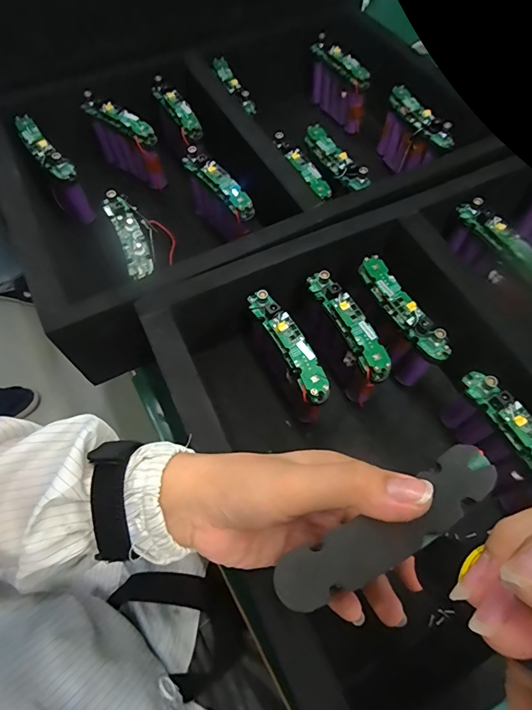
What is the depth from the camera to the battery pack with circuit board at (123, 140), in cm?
52.5
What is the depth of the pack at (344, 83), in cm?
58.7
